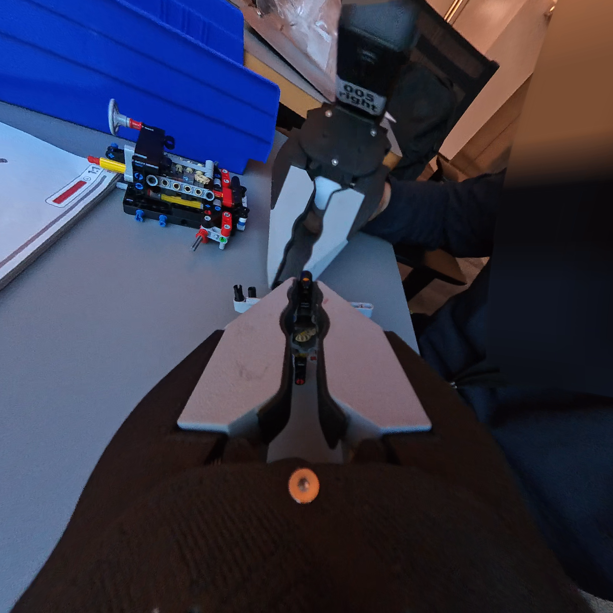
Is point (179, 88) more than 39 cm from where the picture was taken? No.
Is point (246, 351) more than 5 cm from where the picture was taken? Yes.
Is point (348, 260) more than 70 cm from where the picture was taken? No.
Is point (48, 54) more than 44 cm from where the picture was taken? No.
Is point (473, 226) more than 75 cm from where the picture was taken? No.
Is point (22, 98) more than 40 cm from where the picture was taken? No.
